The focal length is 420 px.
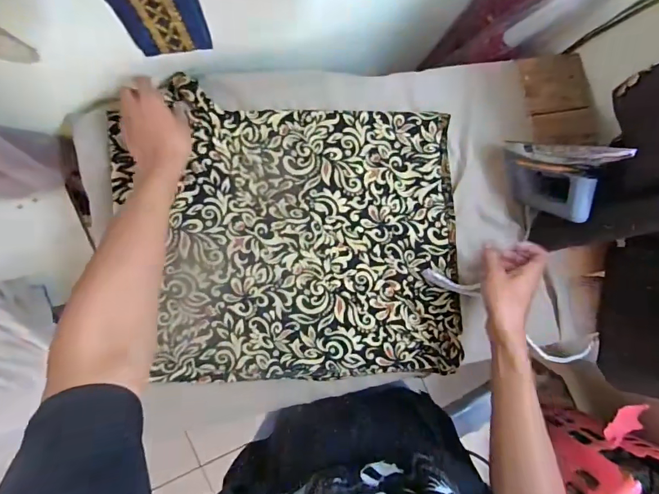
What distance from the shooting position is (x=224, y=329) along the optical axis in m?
0.622

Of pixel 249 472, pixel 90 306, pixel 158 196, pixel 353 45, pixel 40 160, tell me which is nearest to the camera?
pixel 90 306

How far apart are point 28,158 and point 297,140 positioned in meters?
0.383

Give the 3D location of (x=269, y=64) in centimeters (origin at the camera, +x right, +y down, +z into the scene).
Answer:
(-9.9, -30.4, 71.1)

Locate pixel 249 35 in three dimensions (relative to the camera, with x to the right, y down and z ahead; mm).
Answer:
(-126, -334, 675)

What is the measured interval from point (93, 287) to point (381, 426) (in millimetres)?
427

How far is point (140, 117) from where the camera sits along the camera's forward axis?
53.9 centimetres

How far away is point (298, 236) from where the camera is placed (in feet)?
2.086

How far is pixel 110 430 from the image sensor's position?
0.316 m

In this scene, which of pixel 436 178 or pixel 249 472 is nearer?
pixel 249 472

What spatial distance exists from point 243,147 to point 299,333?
0.288 metres

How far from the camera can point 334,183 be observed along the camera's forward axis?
0.645m

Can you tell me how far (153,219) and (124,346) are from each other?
146 mm

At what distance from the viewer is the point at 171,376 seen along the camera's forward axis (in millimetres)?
585

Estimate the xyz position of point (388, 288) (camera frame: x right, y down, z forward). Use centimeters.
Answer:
(9.1, 6.4, 63.9)

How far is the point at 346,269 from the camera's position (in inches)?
25.11

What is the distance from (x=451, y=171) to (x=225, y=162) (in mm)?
347

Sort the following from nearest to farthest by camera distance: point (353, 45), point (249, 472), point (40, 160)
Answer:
point (249, 472), point (40, 160), point (353, 45)

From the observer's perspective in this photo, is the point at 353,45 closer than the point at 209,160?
No

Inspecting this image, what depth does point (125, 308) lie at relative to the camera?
14.80 inches

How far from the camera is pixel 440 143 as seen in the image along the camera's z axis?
645 mm

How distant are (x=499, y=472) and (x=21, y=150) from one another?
2.419 feet

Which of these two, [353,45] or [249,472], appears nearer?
[249,472]
